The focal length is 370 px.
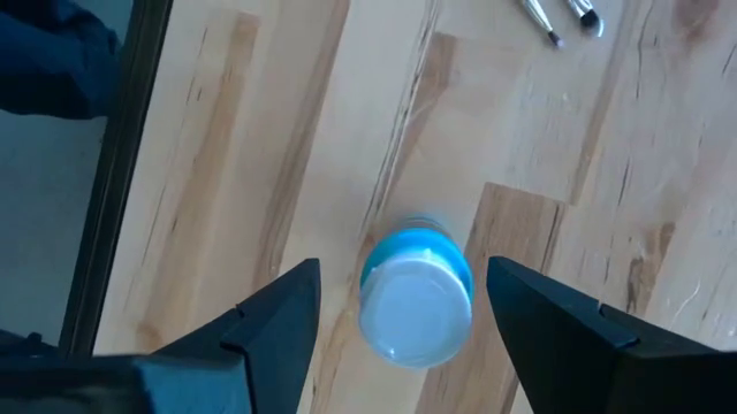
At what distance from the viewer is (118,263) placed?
20.5cm

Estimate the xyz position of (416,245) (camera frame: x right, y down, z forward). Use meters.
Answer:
(0.011, 0.011, 0.106)

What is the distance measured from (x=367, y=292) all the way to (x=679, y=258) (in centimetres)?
16.3

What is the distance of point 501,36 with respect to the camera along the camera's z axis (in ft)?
0.578

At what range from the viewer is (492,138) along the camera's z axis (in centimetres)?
17.8

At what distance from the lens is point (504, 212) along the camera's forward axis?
179mm

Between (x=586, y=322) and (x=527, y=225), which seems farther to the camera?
(x=527, y=225)

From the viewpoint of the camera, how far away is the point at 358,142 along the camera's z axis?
0.611 feet

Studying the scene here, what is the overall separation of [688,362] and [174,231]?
214 millimetres

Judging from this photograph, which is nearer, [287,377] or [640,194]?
[287,377]

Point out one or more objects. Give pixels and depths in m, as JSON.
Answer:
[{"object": "white cap", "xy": [417, 305], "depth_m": 0.086}]

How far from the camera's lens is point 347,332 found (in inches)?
7.49

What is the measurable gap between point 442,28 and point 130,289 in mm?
216

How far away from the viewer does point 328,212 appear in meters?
0.189

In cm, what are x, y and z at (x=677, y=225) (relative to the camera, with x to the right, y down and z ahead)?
(13.8, 0.9, 16.9)

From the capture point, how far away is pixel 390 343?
0.285ft

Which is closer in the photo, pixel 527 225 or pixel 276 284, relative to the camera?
pixel 276 284

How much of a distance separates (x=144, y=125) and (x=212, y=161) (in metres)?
0.044
